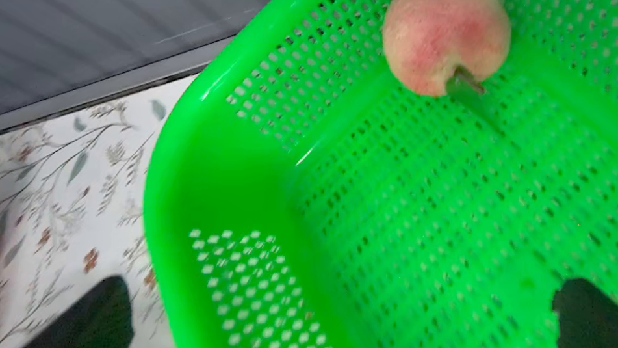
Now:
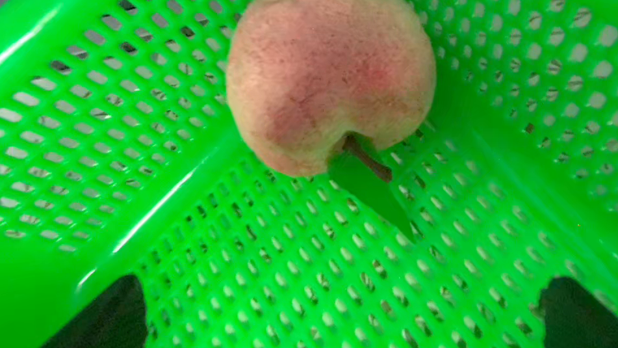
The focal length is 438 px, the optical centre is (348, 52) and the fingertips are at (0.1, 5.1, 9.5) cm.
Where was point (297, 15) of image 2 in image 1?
out of view
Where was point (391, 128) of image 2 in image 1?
[483, 61]
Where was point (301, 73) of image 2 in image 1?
[431, 26]
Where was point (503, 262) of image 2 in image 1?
[561, 150]
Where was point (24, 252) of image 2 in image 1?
[264, 145]
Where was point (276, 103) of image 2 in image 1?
[417, 43]
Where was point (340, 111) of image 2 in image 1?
[453, 48]
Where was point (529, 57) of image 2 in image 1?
[577, 22]
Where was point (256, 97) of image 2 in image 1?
[405, 41]
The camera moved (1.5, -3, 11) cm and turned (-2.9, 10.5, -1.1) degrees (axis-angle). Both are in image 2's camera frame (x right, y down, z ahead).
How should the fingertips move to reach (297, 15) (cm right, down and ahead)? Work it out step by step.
In image 1: out of view, so can't triangulate
Depth ≈ 13.2 cm
Right of the camera = (x - centre x) × depth / focal length = (297 - 348) × 13.2 / 438 = -1.5 cm
Down from the camera = (y - centre y) × depth / focal length = (15 - 52) × 13.2 / 438 = -1.1 cm
From the fingertips = (right, down, depth) - fingertips = (-1.5, -1.1, 13.2) - (0.1, 5.1, 9.5) = (-1.6, -6.2, 3.7) cm
Is that point where the fingertips would close? no
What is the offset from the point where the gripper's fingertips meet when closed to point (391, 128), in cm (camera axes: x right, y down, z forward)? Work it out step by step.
In image 1: (483, 61)
Lens distortion: small
Corrected for the turn = (483, 61) rotated by (2.9, -10.5, 1.1) degrees = (399, 41)
Parallax in y = 41 - 128 = -87 px
Pixels from centre = 41 - 52 = -11 px
Depth = (focal length × move down - pixels from centre × move ahead) / parallax = (438 × (-3) - (-11) × 11) / (-87) = (-1314 - (-121)) / (-87) = -1193 / (-87) = 13.7 cm
Right of the camera ≈ 1.3 cm
Down from the camera ≈ 2.2 cm
From the fingertips = (right, down, depth) - fingertips = (1.3, 2.2, 13.7) - (0.1, 5.1, 9.5) = (1.2, -2.9, 4.2) cm
Is that point where the fingertips would close? no
